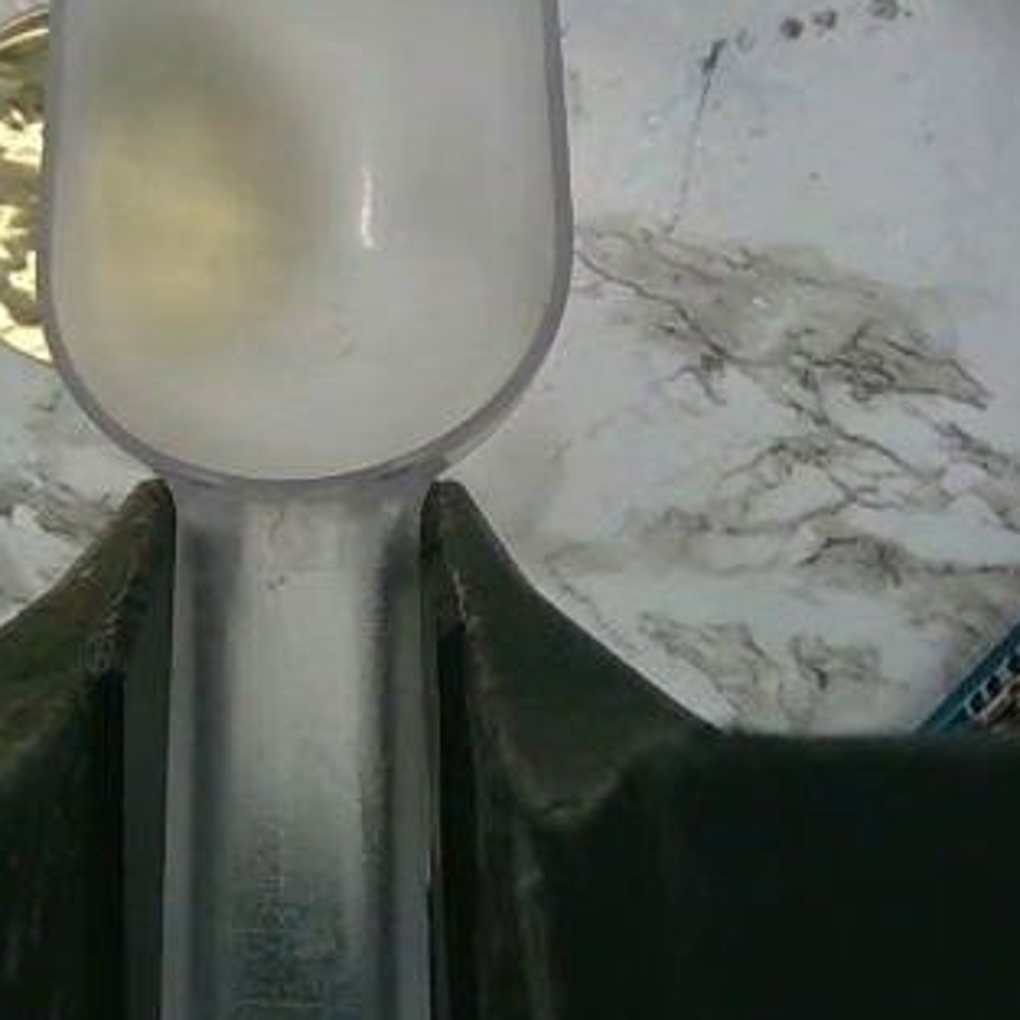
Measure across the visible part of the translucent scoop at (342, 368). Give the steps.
Physical span ≈ 4.9 cm
Edge pixels: (63, 368), (532, 368)
Span in the image = 532 - 63 = 469 px
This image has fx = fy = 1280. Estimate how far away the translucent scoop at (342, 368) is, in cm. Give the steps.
Distance from the camera = focal length · physical span / span in the image = 1280 · 4.9 / 469 = 13.4 cm
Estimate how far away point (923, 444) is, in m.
0.309
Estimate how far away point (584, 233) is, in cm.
28.5
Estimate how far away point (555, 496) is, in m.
0.318
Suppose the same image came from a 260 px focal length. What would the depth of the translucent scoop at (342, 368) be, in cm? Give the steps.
Distance from the camera = focal length · physical span / span in the image = 260 · 4.9 / 469 = 2.7 cm
